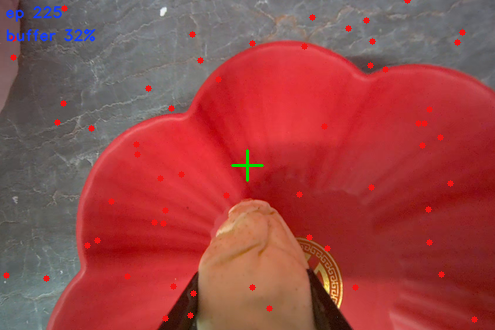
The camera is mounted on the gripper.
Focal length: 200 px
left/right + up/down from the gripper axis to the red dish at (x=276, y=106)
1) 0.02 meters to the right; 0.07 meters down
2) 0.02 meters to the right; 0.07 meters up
2
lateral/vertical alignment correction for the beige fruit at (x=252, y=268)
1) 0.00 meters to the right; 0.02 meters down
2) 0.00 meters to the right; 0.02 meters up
2
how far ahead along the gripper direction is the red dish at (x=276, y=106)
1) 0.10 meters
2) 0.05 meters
2
